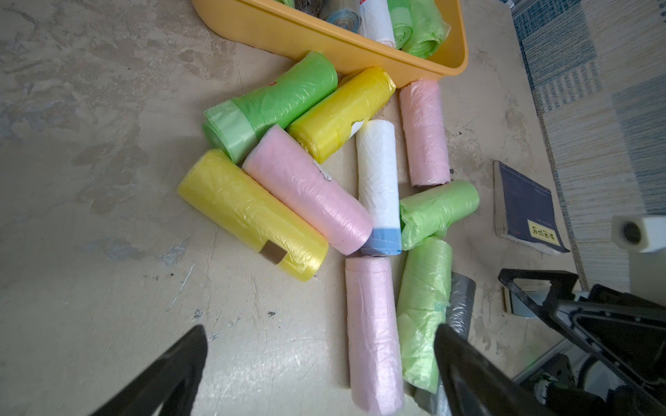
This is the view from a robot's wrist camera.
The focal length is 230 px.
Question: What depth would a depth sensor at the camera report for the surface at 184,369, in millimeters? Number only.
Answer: 78

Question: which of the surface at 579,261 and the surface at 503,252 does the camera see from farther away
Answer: surface at 579,261

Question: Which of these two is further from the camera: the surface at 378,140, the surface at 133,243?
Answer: surface at 378,140

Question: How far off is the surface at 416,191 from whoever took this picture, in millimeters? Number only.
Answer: 322

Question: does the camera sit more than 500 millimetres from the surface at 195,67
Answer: no

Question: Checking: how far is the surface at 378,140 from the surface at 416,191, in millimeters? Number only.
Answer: 102

